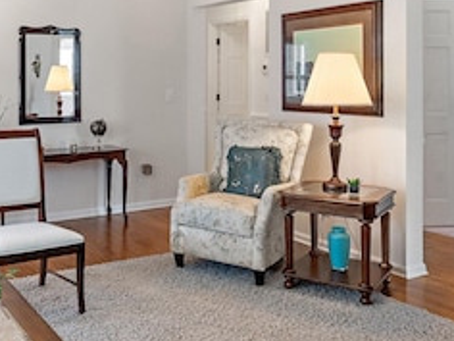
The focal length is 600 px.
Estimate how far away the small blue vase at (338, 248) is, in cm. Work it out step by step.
Endpoints: (338, 224), (338, 272)
Actual size ≈ 29.3 cm
Size in the image = 272 − 224 = 48 px
Depth = focal length × actual size / size in the image = 600 × 29.3 / 48 = 366.2 cm
